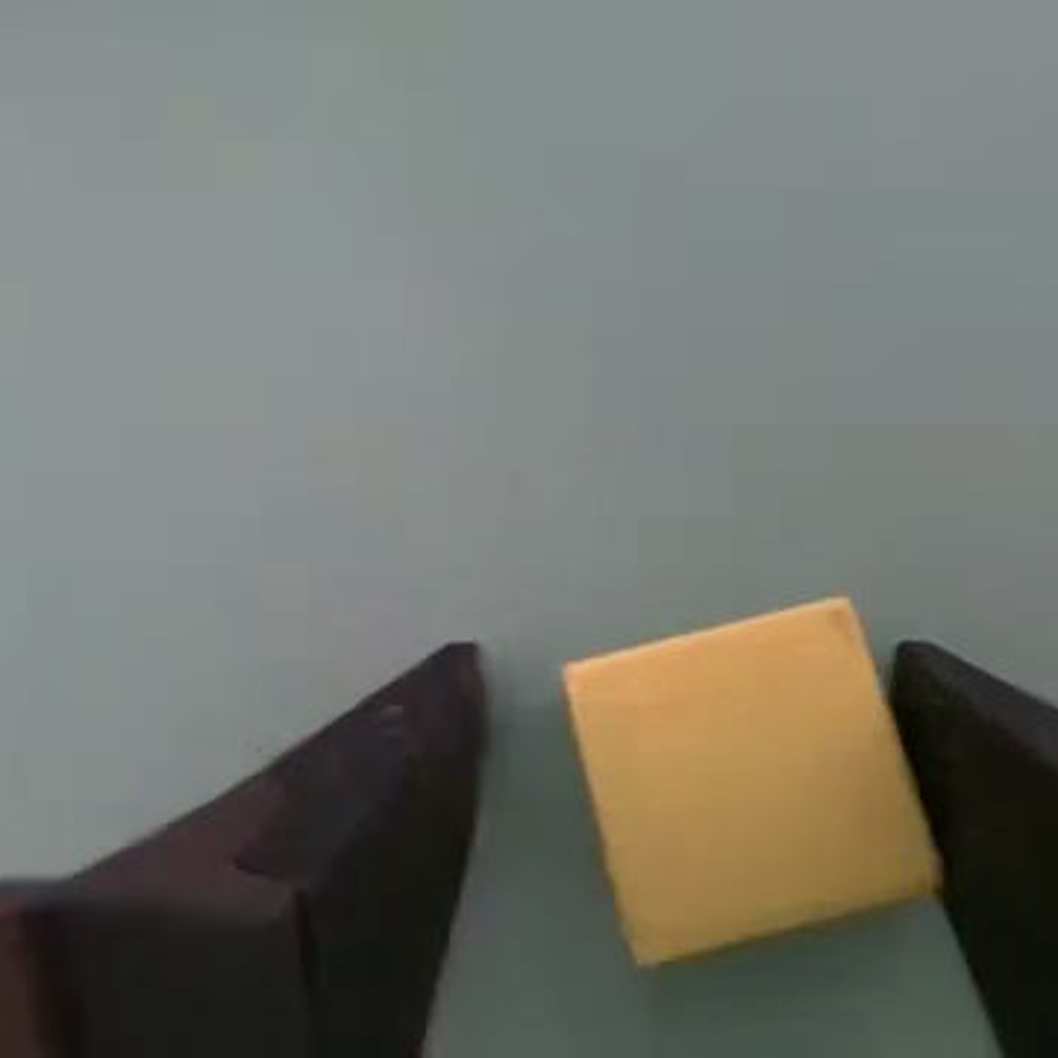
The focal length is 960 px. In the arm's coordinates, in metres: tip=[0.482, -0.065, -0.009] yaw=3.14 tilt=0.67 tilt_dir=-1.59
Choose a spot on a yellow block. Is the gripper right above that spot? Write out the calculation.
Yellow block: at (745, 777)
Spot straight below the gripper: (686, 704)
Gap right in the image ~ 0.003 m
Gap up in the image ~ -0.010 m
Image right, in the arm's axes = (cos(yaw), sin(yaw)) = (cos(3.14), sin(3.14)) = (-1.000, 0.002)
Image up, in the arm's axes = (-sin(yaw), cos(yaw)) = (-0.002, -1.000)
Move = gap right * image right + gap up * image up = 0.003 * (-1.000, 0.002) + (-0.010) * (-0.002, -1.000) = (-0.003, 0.010) m
Target = tip + move = (0.482, -0.065) + (-0.003, 0.010) = (0.479, -0.055) m
Length of the move = sqrt((-0.003)**2 + 0.010**2) = 0.010 m
Lined up (within 0.02 m)? 0.010 < 0.02, so yes
